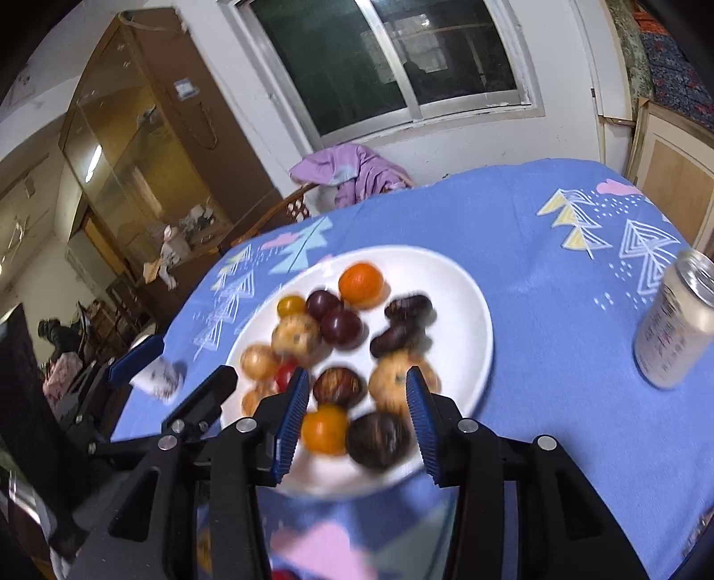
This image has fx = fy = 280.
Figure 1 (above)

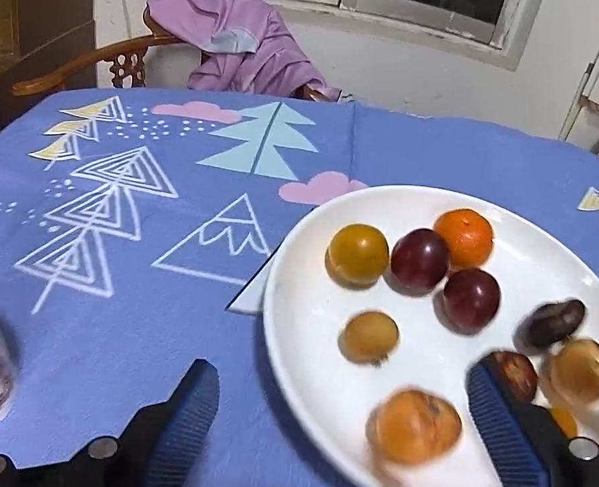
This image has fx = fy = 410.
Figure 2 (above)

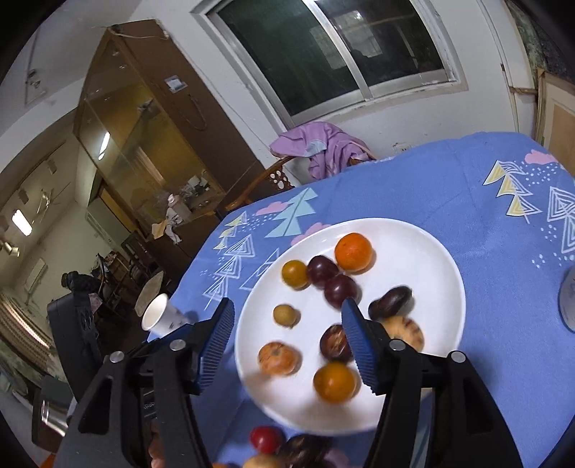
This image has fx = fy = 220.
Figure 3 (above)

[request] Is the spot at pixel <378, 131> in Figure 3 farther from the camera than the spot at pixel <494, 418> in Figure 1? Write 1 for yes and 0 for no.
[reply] 1
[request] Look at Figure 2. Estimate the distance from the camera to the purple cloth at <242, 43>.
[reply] roughly 870 millimeters
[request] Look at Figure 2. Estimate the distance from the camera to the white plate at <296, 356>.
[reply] roughly 199 millimeters
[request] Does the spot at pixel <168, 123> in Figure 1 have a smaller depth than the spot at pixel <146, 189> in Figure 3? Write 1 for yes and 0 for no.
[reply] 1
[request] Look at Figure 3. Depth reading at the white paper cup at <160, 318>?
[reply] roughly 298 millimeters
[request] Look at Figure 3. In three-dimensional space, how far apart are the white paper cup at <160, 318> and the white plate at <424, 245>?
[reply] roughly 385 millimeters
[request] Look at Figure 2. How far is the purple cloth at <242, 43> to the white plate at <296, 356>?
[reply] roughly 861 millimeters
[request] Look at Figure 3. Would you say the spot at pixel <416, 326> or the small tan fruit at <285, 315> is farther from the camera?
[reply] the small tan fruit at <285, 315>
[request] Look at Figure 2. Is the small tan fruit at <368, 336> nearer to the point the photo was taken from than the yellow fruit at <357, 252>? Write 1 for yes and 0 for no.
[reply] 1
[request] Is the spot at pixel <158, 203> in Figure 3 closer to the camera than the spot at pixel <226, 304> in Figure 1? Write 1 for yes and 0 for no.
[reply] 0
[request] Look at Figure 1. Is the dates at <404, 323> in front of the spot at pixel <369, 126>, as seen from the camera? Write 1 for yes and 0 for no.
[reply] 1
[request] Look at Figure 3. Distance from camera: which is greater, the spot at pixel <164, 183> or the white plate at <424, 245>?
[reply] the spot at pixel <164, 183>
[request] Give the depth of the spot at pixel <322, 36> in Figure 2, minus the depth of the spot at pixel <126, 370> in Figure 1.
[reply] 1017 millimeters
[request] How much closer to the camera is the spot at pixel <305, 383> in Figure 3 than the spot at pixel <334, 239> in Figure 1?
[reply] 231 millimeters
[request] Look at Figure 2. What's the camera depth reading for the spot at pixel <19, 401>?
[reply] roughly 177 millimeters
